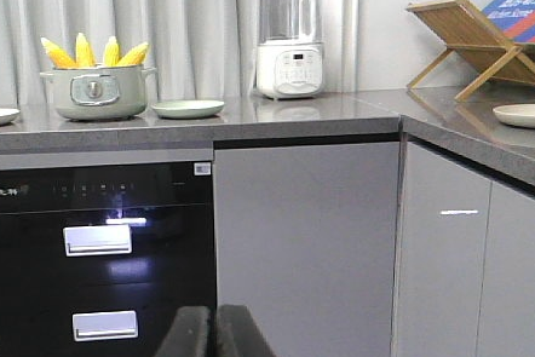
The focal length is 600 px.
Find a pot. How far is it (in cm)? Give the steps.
Pixel: (99, 92)
Opposite edges: (97, 67), (99, 119)
Size in pixels = √((99 - 97)² + (119 - 67)²) = 52 px
Actual size ≈ 12.7 cm
Distance = focal length · actual size / size in pixels = 600 · 12.7 / 52 = 146.5 cm
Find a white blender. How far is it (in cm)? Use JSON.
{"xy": [291, 50], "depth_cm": 181.5}
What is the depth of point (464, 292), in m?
1.18
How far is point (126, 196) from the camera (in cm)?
147.7
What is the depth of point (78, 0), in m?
1.95
